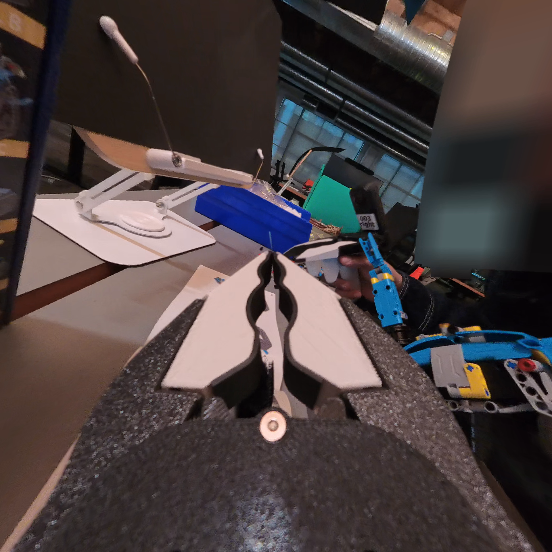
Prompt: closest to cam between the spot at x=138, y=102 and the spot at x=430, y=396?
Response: The spot at x=430, y=396

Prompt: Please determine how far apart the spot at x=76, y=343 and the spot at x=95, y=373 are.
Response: ~1.2 in

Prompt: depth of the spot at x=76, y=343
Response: ~6.8 in

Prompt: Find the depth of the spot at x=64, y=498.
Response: ~1.7 in

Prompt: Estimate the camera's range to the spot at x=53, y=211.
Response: ~11.5 in

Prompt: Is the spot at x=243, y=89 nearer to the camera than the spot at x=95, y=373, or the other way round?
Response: The spot at x=95, y=373

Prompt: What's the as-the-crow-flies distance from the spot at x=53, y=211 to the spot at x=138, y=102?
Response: ~8.0 in

